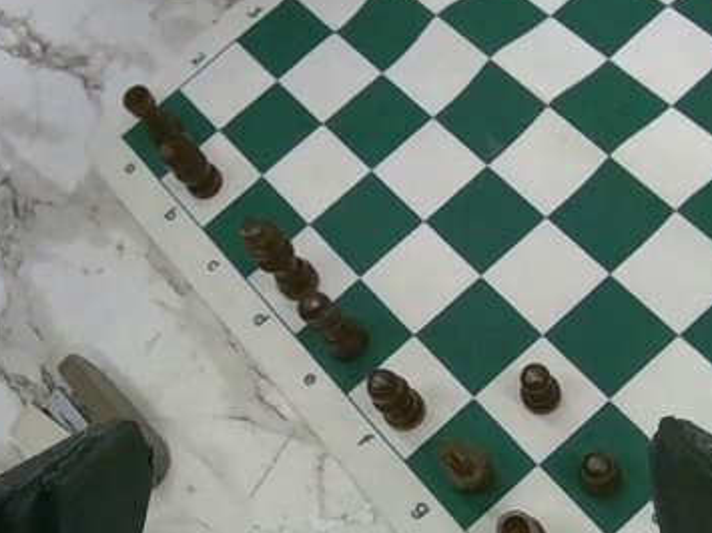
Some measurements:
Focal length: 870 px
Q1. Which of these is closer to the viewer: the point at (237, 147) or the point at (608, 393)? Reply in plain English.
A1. In the comparison between the point at (237, 147) and the point at (608, 393), the closer to the camera is the point at (608, 393).

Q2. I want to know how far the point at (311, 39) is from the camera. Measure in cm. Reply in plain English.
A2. The point at (311, 39) is at a depth of 43.7 centimeters.

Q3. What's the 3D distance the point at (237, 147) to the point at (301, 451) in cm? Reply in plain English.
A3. Taking depth into account, the point at (237, 147) and the point at (301, 451) are 15.3 centimeters apart.

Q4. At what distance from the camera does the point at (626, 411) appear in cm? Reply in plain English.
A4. The range from the camera to the point at (626, 411) is 32.0 centimeters.

